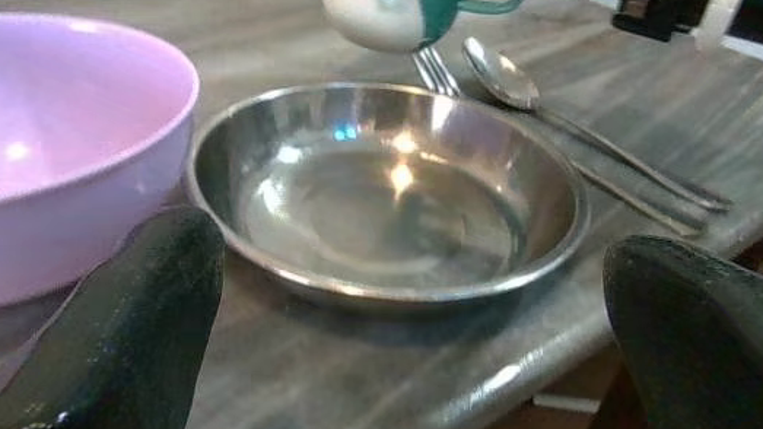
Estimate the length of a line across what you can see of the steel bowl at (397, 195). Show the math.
Actual span ≈ 15.1 cm
Edge pixels: (193, 195), (587, 195)
Apparent span = 587 - 193 = 394 px
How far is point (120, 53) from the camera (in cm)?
23.5
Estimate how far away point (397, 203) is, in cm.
26.5
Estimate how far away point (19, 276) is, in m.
0.164
